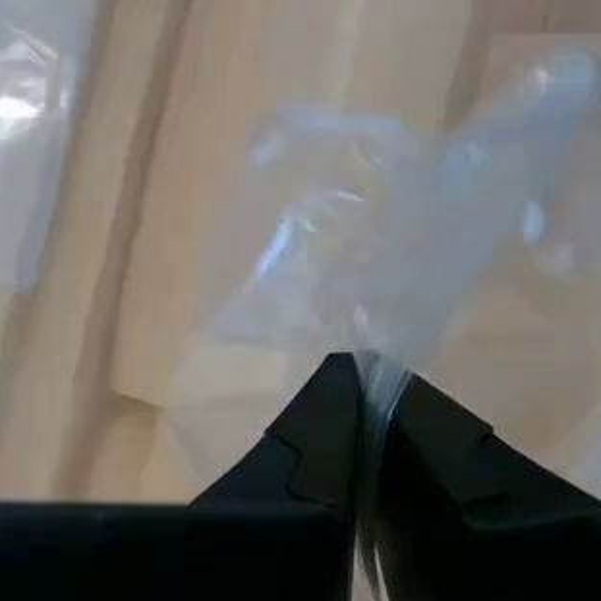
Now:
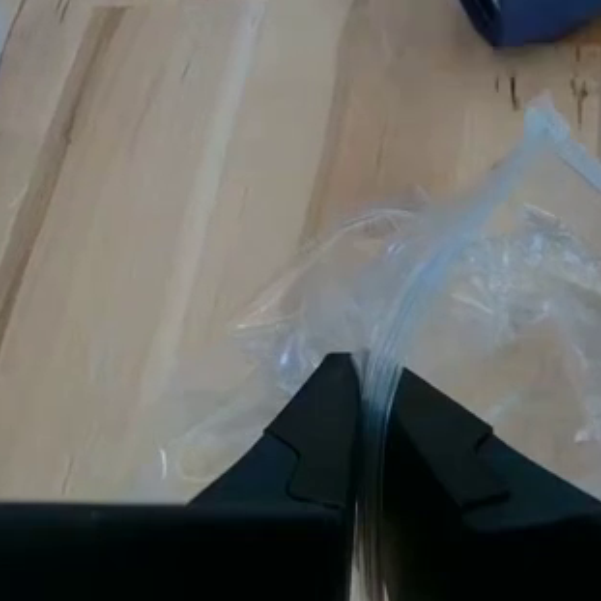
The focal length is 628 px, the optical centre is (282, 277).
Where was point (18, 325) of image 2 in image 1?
[162, 162]
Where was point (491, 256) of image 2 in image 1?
out of view
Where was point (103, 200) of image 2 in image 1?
[240, 28]
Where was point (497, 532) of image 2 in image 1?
on the gripper
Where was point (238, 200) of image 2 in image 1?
[387, 15]
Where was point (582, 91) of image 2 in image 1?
out of view
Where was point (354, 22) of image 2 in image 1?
out of view
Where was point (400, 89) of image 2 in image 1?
out of view
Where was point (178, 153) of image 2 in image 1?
out of view
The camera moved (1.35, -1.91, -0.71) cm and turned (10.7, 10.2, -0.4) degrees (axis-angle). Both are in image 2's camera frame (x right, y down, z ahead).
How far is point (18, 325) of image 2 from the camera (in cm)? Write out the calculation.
In image 1: (162, 162)
Lens distortion: small
With the camera's turn undone = (162, 162) rotated by (-10.7, -10.2, 0.4) degrees = (44, 277)
Disparity in y = 277 − 325 = -48 px
Pixels from centre = 277 − 277 = 0 px
Depth = (focal length × move down − pixels from centre × move ahead) / disparity = (628 × (-1.91) − 0 × (-0.71)) / (-48) = (-1199.48 − 0) / (-48) = -1199.48 / (-48) = 25.0 cm
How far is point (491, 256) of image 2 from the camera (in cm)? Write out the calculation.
In image 1: out of view, so can't triangulate
Estimated depth ≈ 20.1 cm
